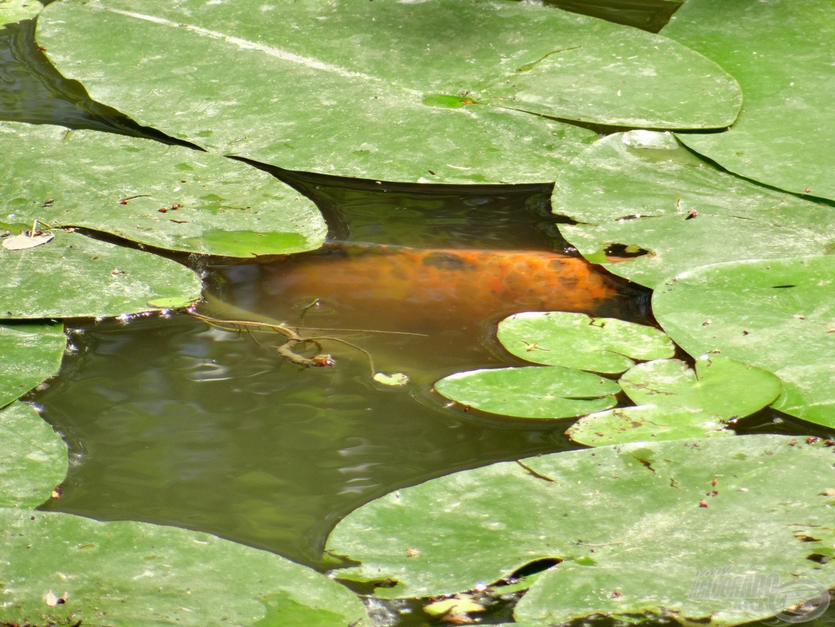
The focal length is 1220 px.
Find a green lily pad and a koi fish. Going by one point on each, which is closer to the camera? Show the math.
Green lily pad: pixel (530, 391), depth: about 106.2 cm
Koi fish: pixel (439, 284), depth: about 121.5 cm
Depths: 106.2 < 121.5
Closer: green lily pad
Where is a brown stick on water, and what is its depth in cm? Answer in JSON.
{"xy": [289, 341], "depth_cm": 114.4}
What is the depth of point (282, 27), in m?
1.56
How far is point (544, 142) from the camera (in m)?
1.36
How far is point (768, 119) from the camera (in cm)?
132.0
